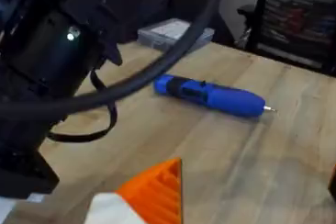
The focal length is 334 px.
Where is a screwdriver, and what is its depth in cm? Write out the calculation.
Position in the image: (208, 93)
Edge pixels: (209, 108), (214, 84)
Size in the image = sqrt((214 - 209)^2 + (108 - 84)^2) = 25 px
Real size: about 4.4 cm
Distance = focal length * real size / size in the image = 334 * 4.4 / 25 = 58.8 cm
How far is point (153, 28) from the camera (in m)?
0.860
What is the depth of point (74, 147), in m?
0.468
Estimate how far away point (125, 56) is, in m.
0.772
